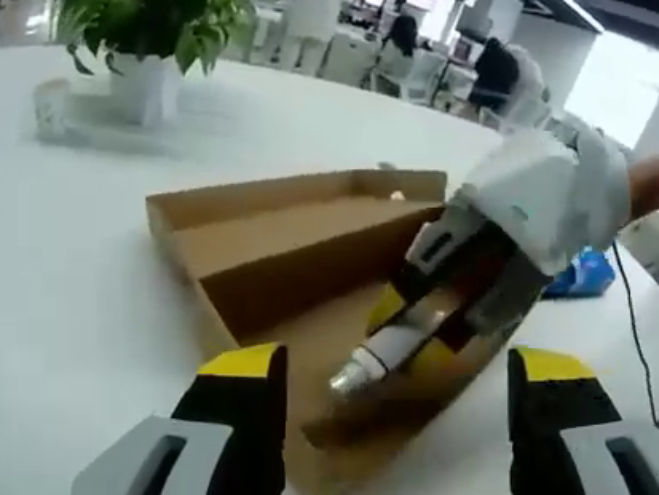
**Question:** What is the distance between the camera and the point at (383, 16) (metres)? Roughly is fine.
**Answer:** About 2.98 m

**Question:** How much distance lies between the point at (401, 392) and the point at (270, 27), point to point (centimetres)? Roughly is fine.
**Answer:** About 347 cm

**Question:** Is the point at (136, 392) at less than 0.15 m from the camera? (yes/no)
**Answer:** No

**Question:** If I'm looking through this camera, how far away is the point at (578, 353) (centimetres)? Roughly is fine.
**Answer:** About 34 cm

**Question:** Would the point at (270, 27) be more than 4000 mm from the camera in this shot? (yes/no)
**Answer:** No

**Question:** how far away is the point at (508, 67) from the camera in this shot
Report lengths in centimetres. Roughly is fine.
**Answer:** About 273 cm

